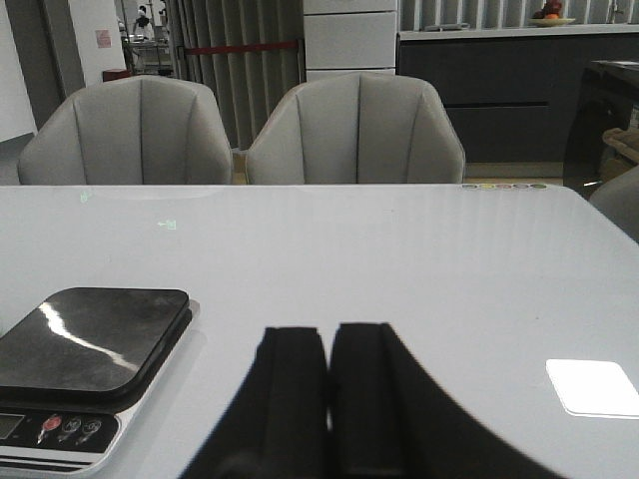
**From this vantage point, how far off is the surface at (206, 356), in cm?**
43.8 cm

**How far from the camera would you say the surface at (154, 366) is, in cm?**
38.1 cm

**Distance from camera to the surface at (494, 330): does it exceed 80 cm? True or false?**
False

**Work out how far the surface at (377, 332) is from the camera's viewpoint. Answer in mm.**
115 mm

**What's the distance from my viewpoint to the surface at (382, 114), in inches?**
45.7 in

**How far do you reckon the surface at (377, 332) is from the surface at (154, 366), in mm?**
312 mm

